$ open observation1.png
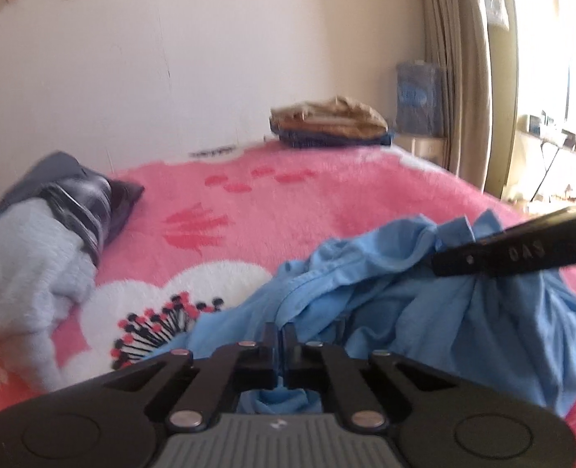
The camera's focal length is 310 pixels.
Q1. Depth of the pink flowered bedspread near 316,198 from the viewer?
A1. ~43.3cm

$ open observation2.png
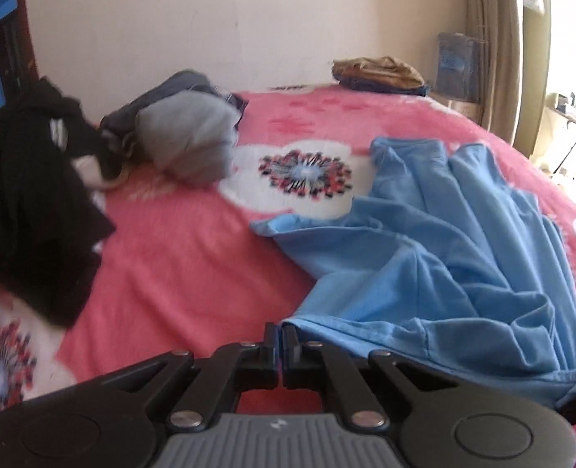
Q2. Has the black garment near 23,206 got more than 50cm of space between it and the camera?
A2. no

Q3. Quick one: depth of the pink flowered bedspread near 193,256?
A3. ~29.5cm

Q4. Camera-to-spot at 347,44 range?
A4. ~149.9cm

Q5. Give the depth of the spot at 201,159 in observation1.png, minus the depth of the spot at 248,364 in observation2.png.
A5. 57.3cm

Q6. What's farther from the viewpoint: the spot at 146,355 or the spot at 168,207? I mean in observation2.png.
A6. the spot at 168,207

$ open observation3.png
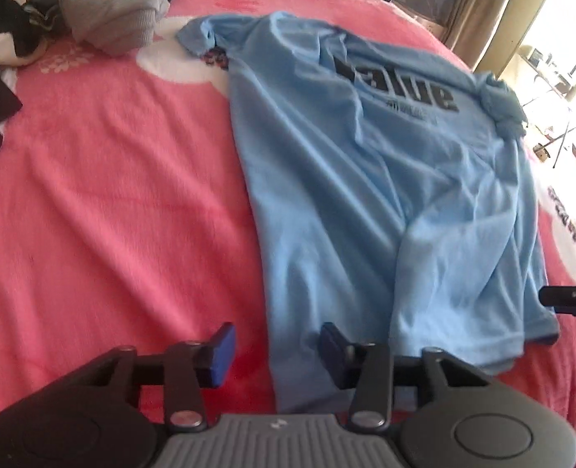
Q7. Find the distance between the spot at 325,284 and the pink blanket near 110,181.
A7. ~16.1cm

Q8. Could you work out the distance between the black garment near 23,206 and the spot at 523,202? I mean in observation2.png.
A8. ~57.5cm

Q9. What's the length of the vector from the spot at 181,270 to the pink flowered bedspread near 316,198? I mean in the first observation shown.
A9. ~21.7cm

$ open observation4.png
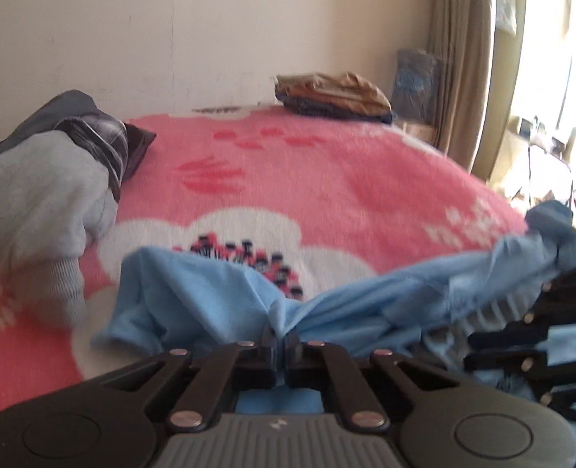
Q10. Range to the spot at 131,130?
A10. ~37.3cm

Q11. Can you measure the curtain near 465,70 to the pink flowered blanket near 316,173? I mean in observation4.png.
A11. ~139.4cm

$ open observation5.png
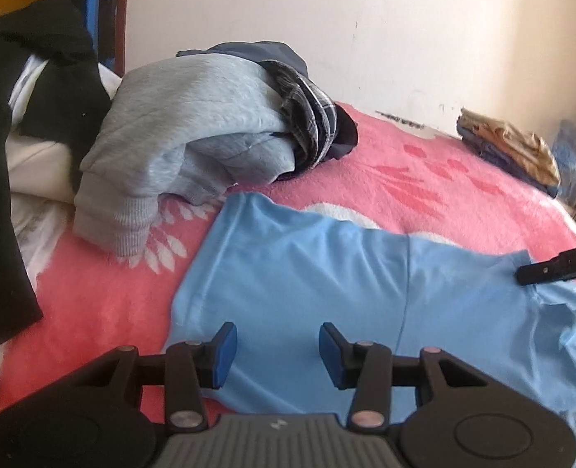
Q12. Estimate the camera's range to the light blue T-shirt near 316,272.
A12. ~21.1cm

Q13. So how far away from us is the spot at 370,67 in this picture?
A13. ~125.3cm

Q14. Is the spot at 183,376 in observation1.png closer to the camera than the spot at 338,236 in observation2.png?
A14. yes

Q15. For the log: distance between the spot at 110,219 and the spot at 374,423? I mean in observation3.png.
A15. ~18.8cm

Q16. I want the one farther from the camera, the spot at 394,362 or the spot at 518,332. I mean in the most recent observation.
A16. the spot at 518,332

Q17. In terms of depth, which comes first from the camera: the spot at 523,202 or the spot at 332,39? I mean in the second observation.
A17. the spot at 523,202

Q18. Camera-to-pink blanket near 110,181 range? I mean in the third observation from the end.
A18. ~19.0cm

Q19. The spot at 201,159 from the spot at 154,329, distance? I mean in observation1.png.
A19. ~50.6cm

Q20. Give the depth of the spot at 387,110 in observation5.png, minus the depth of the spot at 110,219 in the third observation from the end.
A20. 117.3cm

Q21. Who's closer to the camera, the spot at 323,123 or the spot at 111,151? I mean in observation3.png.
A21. the spot at 111,151

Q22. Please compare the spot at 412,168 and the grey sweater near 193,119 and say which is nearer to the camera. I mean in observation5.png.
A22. the grey sweater near 193,119

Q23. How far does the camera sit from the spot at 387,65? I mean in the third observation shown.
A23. ~31.8cm

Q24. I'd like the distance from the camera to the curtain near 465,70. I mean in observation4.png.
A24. ~120.9cm

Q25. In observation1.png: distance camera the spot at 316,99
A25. ~149.9cm

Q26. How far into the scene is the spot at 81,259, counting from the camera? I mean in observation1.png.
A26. ~24.9cm

